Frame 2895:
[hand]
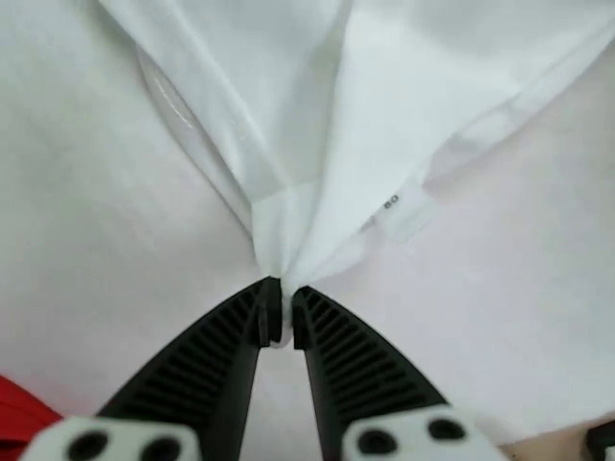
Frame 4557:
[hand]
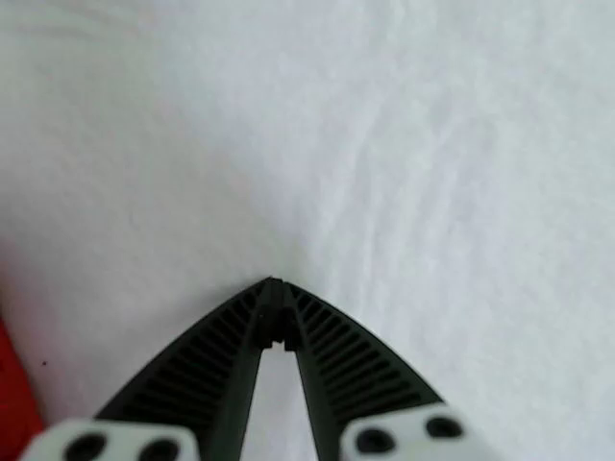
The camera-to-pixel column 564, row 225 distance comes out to 6.3 in.
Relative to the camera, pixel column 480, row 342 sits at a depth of 6.5 in.
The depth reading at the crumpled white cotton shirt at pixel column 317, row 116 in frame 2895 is 6.2 in.
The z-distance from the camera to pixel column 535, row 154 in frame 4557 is 6.1 in.
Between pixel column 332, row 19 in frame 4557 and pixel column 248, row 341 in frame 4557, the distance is 4.0 in.
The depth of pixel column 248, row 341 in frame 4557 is 4.2 in.
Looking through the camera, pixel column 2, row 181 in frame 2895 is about 7.4 in away.
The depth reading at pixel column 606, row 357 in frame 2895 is 6.6 in.
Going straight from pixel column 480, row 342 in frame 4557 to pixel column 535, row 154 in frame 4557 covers 2.8 in.
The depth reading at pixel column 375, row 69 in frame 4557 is 5.8 in.
